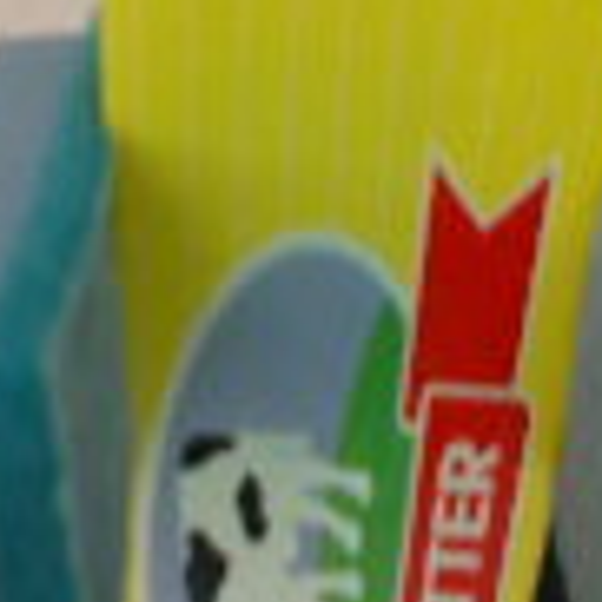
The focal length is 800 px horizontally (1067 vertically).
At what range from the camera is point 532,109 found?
0.062 m

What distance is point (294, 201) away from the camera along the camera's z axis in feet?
0.208

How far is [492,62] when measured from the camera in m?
0.060

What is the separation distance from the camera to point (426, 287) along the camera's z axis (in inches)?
2.61

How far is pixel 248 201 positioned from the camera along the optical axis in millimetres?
63

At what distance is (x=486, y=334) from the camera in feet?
0.224

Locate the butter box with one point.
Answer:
(360, 261)
